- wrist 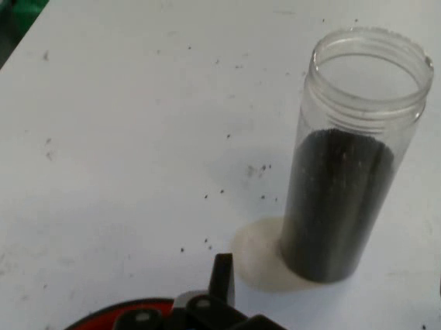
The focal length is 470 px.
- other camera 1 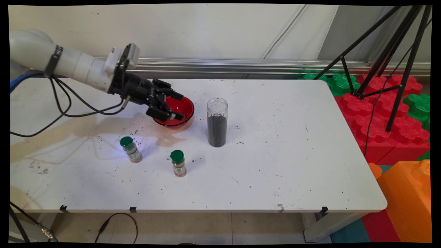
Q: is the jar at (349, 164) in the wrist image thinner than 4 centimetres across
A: no
